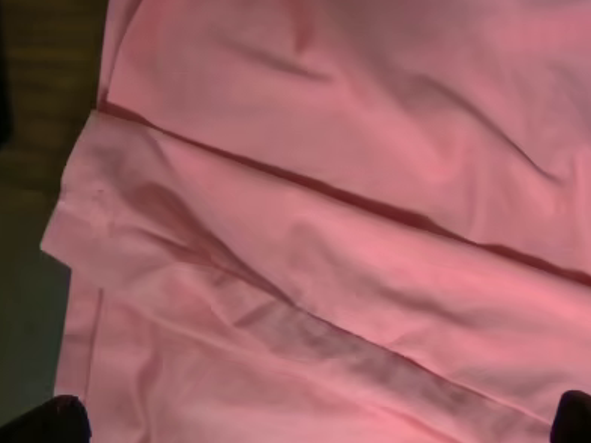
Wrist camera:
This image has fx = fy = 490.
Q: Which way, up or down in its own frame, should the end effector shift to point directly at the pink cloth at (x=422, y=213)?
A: Down
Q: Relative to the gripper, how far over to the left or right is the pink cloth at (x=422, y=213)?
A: Right by 5.7cm
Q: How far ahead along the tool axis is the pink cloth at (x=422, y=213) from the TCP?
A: 15.9cm
